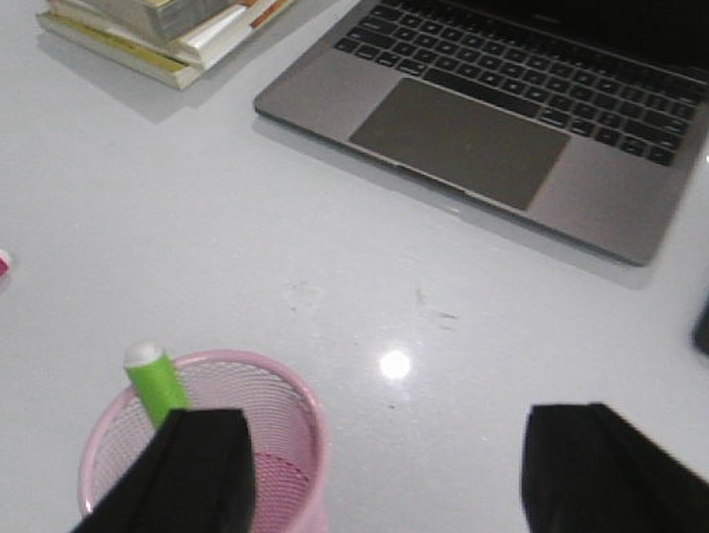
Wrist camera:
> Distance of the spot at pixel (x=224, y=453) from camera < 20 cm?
Yes
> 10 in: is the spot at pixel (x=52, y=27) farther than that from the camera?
Yes
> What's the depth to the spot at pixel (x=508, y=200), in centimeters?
Roughly 45.5 cm
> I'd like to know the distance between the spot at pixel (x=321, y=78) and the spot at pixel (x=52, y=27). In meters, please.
Roughly 0.233 m
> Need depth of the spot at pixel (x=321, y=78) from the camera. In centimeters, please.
Roughly 53.5 cm
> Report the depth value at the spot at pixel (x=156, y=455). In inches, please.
Roughly 3.9 in
